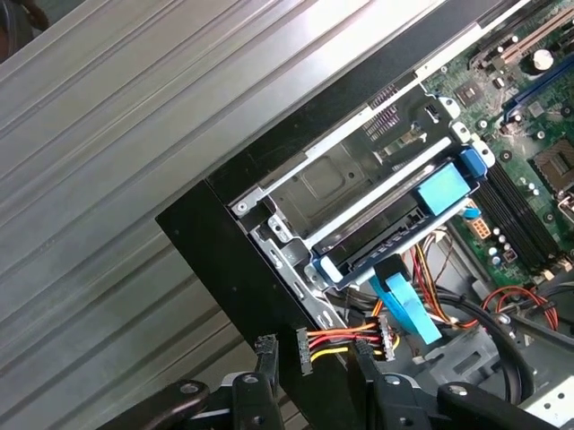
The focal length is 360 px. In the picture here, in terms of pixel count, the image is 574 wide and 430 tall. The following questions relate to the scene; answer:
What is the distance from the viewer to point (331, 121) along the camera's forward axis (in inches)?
7.61

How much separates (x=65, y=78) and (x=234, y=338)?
327 millimetres

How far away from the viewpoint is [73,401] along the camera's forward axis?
376mm

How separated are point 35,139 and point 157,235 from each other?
16.4cm

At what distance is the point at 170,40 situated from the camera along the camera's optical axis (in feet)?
1.208

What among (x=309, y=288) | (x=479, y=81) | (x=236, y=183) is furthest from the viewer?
(x=479, y=81)

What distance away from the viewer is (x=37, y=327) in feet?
1.229

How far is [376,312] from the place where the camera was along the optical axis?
29.2cm

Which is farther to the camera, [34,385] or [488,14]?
[34,385]

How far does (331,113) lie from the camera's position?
7.60 inches

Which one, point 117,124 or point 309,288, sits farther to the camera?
point 117,124

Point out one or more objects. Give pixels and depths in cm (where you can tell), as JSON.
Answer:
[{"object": "flat light-blue data cable", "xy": [407, 305]}, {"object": "disk", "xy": [400, 218], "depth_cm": 21.6}]

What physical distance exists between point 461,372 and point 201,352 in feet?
0.837

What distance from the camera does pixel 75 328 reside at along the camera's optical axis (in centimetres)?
37.5

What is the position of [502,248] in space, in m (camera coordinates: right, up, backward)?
(0.216, -0.029, -0.352)

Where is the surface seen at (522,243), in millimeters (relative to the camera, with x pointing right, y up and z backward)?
(235, -24, -350)

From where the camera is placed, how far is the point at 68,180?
1.221ft

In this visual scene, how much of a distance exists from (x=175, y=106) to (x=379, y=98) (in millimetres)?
246
